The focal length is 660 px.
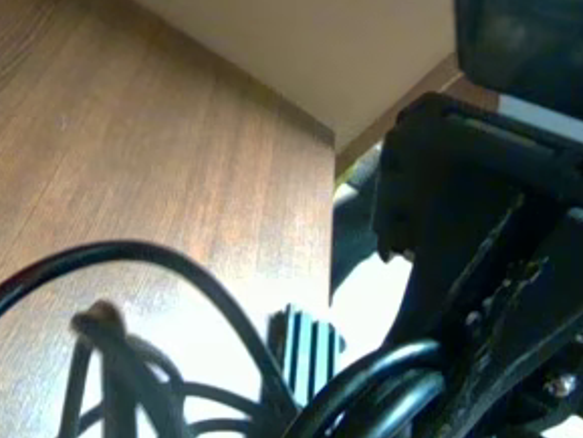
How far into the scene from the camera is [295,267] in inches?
27.31

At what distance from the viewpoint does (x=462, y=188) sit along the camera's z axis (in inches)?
6.89

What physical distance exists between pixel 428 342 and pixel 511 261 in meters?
0.036

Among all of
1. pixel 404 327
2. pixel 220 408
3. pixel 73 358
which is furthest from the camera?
pixel 220 408

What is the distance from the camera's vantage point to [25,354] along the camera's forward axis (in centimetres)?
44.0

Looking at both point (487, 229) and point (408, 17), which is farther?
point (408, 17)

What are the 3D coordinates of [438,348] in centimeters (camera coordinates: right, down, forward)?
(3.1, 2.8, 14.9)

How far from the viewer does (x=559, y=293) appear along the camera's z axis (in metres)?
0.152

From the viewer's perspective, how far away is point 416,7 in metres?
0.794

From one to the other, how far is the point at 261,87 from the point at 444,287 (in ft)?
2.412

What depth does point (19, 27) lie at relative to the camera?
63.6 cm

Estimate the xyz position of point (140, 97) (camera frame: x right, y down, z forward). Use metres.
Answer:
(-0.164, -0.131, 0.692)

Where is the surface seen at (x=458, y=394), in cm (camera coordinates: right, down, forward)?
(3.4, 3.7, 14.4)

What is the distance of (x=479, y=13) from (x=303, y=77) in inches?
28.68

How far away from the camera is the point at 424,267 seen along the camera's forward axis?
162mm

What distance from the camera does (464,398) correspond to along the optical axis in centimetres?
14.4

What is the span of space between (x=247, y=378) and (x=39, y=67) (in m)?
0.361

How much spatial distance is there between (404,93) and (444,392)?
756 mm

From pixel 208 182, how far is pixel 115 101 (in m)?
0.128

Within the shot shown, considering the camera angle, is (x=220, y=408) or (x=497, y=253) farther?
(x=220, y=408)

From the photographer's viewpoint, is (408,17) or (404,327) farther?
(408,17)

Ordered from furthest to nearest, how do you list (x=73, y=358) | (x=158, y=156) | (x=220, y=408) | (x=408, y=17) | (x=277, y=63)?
(x=277, y=63) > (x=408, y=17) > (x=158, y=156) > (x=220, y=408) > (x=73, y=358)

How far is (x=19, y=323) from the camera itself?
451 millimetres
